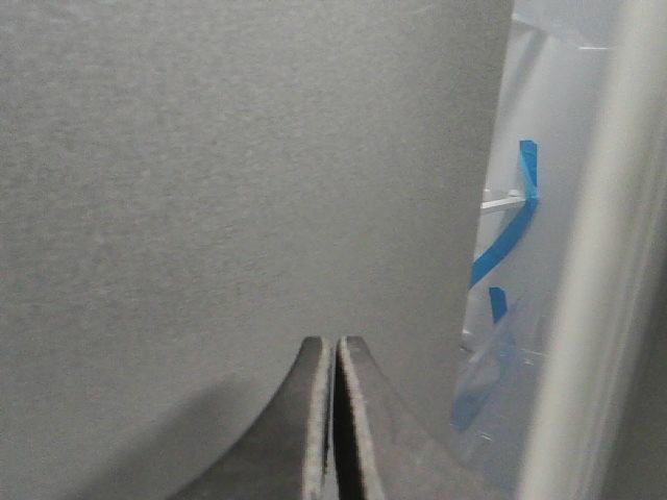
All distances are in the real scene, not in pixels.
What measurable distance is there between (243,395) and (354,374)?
0.103 m

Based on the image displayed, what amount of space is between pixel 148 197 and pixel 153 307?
0.034 meters

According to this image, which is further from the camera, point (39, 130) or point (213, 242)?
point (213, 242)

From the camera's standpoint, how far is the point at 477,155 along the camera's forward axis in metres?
0.272

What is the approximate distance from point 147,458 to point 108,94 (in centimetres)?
11.2

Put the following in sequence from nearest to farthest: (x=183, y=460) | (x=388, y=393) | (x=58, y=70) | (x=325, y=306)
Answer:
(x=388, y=393), (x=58, y=70), (x=183, y=460), (x=325, y=306)

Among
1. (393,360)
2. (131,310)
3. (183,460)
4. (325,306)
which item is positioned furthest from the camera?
(393,360)

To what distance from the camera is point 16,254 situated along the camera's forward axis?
12.0 centimetres

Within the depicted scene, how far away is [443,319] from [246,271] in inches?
5.87

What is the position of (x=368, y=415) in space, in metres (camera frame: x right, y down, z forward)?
(0.006, 0.030, 0.084)

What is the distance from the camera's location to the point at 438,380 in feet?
0.976

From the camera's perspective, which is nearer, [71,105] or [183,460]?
[71,105]

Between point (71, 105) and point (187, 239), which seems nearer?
point (71, 105)

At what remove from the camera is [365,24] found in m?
0.187

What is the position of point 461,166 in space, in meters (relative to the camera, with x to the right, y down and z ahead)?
(0.065, -0.032, 0.263)

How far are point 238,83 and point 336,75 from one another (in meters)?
0.041

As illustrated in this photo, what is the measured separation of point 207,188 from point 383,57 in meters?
0.088

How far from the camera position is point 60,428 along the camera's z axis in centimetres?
13.9

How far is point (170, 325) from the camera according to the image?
0.157 meters

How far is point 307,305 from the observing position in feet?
0.657

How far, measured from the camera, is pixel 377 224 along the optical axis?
0.727 feet

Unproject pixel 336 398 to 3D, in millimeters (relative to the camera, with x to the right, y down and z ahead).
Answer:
(0, 35, 106)

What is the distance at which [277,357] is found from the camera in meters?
0.195
